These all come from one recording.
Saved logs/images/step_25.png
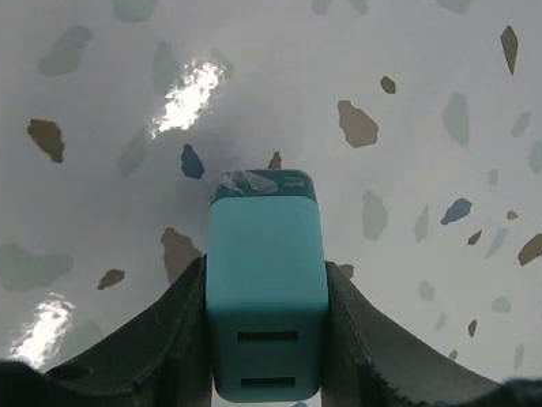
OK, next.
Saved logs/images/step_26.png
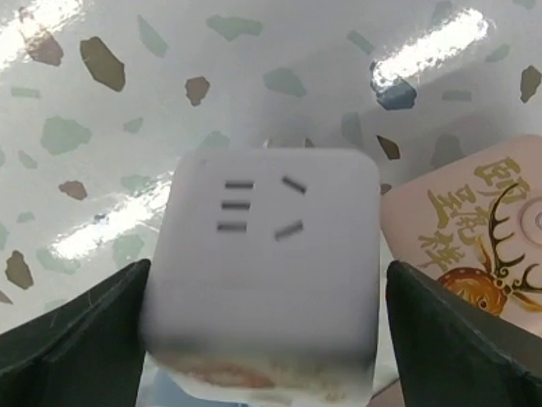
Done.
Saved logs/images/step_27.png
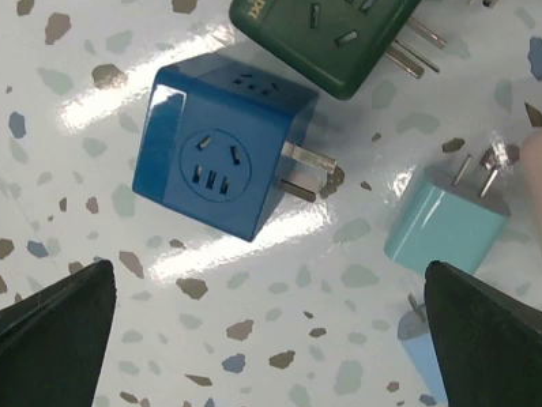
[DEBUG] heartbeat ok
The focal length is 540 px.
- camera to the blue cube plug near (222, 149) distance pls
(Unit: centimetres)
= 21.5
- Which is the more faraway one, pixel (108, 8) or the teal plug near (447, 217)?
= pixel (108, 8)
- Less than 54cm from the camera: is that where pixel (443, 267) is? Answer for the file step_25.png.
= Yes.
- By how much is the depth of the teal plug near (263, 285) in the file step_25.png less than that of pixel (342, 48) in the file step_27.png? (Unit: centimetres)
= 7.0
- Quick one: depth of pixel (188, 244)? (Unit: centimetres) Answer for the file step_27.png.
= 31.0
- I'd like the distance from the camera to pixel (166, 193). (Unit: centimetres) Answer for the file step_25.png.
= 16.3
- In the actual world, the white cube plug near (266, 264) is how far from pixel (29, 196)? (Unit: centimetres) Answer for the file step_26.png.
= 13.3
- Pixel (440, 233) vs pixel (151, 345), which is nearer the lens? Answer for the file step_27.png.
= pixel (440, 233)
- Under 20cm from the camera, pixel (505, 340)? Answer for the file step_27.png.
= Yes.
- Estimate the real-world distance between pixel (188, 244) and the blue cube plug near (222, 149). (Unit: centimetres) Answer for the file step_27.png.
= 10.9
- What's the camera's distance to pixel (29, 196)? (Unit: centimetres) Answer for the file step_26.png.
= 21.8
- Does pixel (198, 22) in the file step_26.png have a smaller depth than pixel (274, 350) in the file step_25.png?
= No.
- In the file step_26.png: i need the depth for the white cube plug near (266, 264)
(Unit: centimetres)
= 12.9
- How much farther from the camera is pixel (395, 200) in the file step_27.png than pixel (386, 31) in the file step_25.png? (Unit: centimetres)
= 8.6
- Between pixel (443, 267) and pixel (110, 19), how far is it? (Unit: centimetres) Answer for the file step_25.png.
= 15.9
